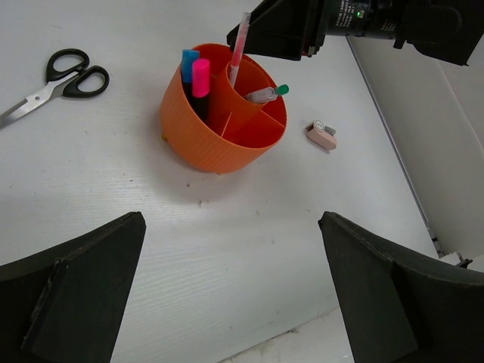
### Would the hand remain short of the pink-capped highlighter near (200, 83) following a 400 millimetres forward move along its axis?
Nope.

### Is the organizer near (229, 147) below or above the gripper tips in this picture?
Above.

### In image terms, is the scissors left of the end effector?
Yep.

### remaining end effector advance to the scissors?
219 millimetres.

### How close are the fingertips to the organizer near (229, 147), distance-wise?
188 millimetres.

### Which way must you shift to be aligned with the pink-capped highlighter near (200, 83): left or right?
Left.

